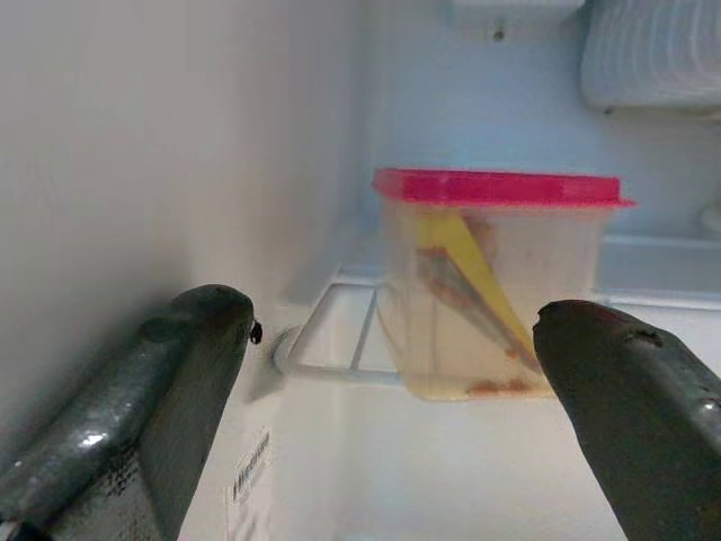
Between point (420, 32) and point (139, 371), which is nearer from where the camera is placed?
point (139, 371)

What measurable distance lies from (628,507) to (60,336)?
9.2 centimetres

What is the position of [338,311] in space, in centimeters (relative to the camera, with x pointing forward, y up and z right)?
(20.7, -2.1, -0.9)

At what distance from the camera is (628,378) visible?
2.71 inches

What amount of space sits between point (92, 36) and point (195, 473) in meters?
0.072

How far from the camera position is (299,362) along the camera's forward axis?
0.151m

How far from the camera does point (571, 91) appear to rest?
32.7 cm

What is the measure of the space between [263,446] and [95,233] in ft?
0.338

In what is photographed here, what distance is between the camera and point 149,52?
0.269ft

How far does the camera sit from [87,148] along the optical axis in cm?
7.0

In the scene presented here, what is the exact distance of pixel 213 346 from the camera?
78 mm

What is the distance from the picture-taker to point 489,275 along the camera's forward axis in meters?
0.132

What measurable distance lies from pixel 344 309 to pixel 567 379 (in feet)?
0.428

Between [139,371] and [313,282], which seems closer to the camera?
[139,371]

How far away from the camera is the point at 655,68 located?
234 mm

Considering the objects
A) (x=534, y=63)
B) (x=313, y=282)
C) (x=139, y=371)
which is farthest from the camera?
(x=534, y=63)

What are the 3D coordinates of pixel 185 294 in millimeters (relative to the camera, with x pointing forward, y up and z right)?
(84, -5, -32)

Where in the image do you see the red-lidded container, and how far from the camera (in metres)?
(495,287), 0.133 metres
